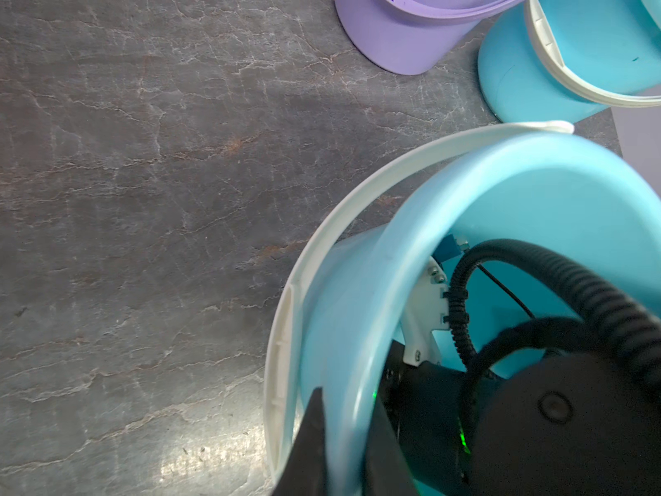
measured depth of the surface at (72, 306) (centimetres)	20.9
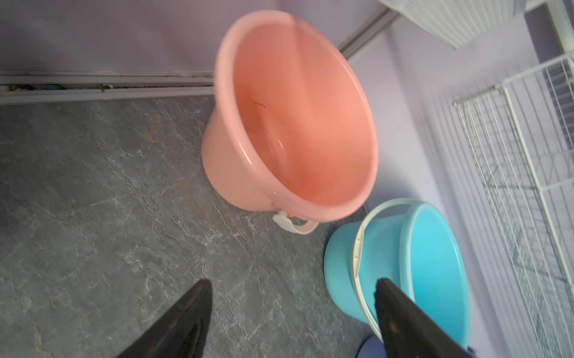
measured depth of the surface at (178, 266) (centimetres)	26.6
